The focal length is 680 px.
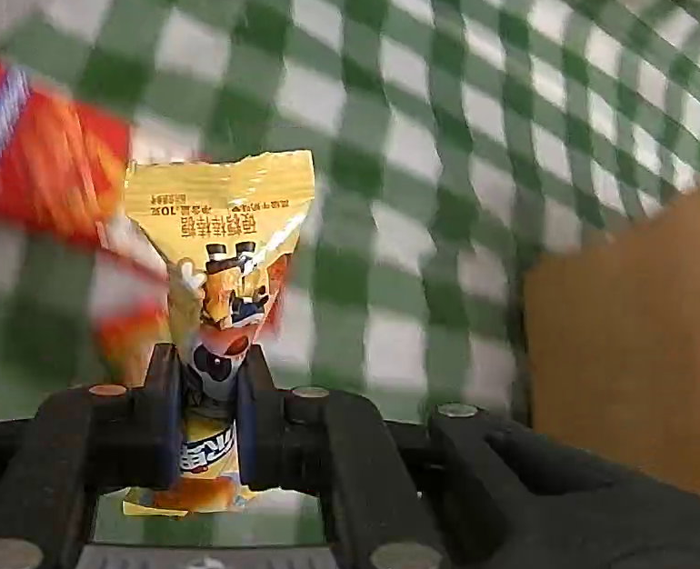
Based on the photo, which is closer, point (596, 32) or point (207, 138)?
point (207, 138)

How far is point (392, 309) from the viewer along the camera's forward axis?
0.308m

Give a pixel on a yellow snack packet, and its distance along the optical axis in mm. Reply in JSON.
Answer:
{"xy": [224, 245], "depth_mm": 127}

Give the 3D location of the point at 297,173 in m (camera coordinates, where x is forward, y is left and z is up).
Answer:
(0.138, 0.011, 0.023)

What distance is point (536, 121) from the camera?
1.410ft

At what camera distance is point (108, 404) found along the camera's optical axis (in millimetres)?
97

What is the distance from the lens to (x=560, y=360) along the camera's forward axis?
0.336 meters

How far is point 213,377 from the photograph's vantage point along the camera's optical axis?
0.417 feet

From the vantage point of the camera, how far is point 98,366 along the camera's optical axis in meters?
0.220

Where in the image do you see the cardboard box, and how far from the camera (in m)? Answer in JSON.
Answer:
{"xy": [683, 364], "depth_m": 0.272}

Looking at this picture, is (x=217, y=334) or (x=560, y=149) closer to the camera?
(x=217, y=334)

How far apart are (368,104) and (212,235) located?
225mm

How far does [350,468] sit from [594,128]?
445 mm

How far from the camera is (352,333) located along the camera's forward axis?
29.1cm

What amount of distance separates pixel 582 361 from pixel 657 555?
0.889 ft

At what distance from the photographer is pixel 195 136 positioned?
0.271 meters

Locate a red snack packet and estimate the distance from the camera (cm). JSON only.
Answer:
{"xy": [28, 164], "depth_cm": 21.4}

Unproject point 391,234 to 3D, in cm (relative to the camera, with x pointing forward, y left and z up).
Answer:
(32.0, -2.0, 2.3)

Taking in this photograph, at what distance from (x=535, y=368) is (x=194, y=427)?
253mm

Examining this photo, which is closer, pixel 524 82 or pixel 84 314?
pixel 84 314
